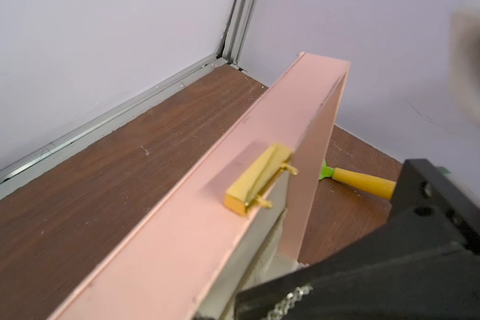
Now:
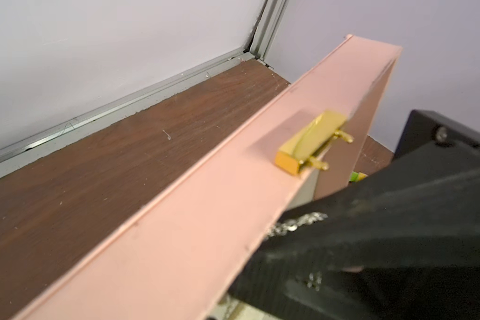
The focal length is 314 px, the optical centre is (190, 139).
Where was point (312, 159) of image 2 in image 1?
[258, 197]
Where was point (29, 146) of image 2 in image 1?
[8, 176]
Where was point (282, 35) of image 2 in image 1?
[252, 37]
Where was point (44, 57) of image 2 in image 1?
[13, 87]
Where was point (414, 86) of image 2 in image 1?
[380, 77]
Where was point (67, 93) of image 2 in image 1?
[41, 119]
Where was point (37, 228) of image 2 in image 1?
[20, 260]
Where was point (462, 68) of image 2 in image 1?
[423, 57]
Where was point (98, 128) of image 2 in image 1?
[76, 151]
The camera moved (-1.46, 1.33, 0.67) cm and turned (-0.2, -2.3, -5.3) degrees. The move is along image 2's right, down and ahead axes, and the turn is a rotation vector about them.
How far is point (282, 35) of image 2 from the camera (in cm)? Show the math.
Match in image 1: (252, 37)
Lens distortion: small, but non-square pixels can throw off triangulation
Estimated depth ≈ 64.5 cm
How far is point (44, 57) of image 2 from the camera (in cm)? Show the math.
Match in image 1: (13, 87)
Lens distortion: small, but non-square pixels can throw off triangulation
Estimated depth ≈ 35.0 cm
